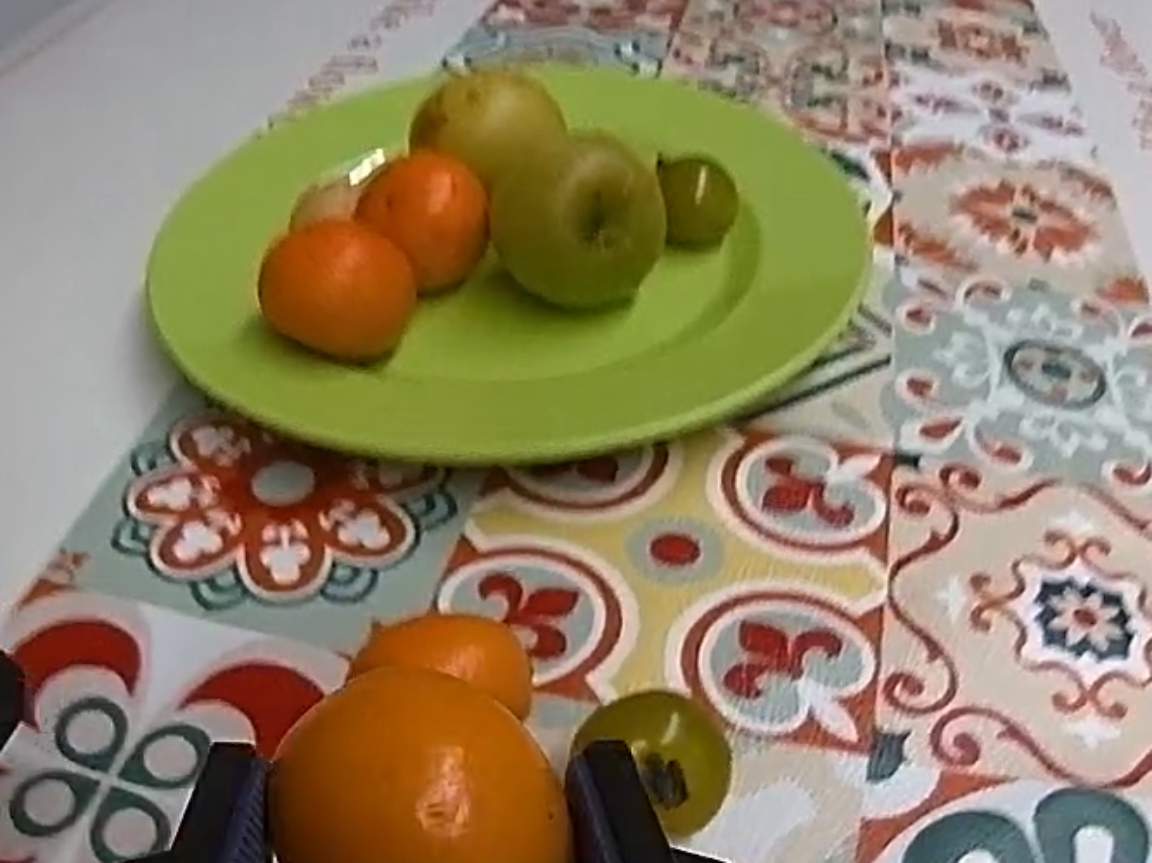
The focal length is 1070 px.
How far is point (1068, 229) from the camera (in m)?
0.320
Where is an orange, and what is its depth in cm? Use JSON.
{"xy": [416, 811], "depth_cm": 10.5}
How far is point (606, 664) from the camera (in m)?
0.220
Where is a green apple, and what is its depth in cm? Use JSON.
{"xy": [578, 218], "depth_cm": 27.6}
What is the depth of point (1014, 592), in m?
0.218
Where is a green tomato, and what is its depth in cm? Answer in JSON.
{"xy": [675, 734], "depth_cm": 17.9}
